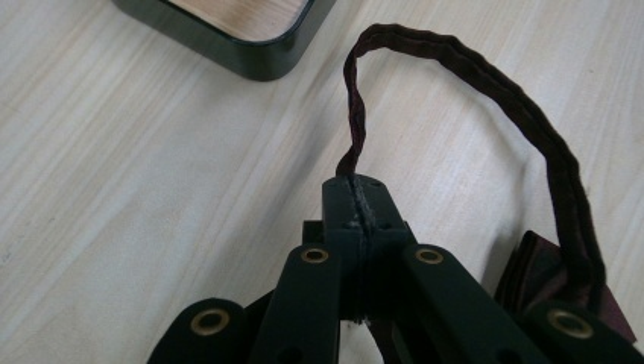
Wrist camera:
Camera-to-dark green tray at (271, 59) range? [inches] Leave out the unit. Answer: 5.1
